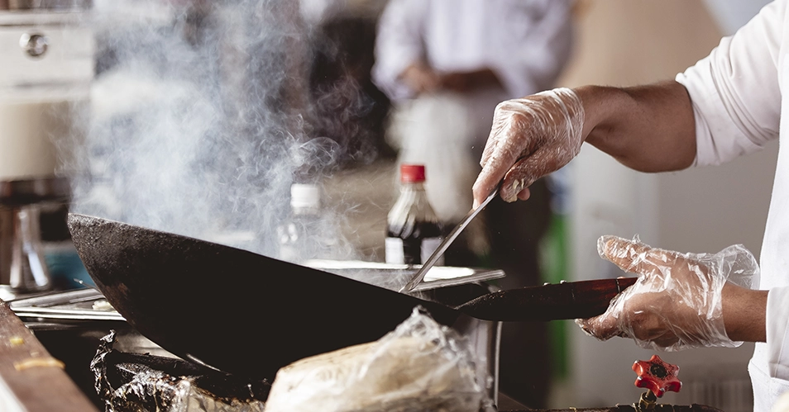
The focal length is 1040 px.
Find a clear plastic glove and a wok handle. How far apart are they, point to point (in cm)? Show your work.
Clear plastic glove: pixel (670, 295), depth ≈ 107.6 cm
Wok handle: pixel (547, 300), depth ≈ 99.0 cm
Offset in the image plane ≈ 13.9 cm
Depth offset = 107.6 − 99.0 = 8.6 cm
Distance = √(offset in the image plane² + depth offset²) = √(13.9² + 8.6²) = 16.3 cm
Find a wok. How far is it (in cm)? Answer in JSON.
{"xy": [270, 300], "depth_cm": 93.4}
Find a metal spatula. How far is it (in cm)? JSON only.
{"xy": [446, 244], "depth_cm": 119.6}
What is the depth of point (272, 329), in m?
0.952
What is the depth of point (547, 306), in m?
0.991
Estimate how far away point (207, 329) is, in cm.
96.3
